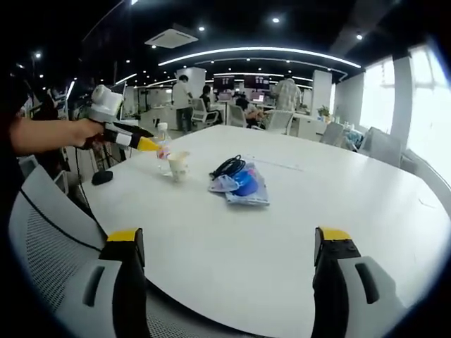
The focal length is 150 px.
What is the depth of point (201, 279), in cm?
18.9
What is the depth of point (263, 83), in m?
2.831
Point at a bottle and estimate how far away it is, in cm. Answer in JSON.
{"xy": [163, 139], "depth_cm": 43.8}
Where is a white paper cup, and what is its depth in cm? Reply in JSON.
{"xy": [179, 167], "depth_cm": 42.4}
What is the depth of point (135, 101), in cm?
467.7
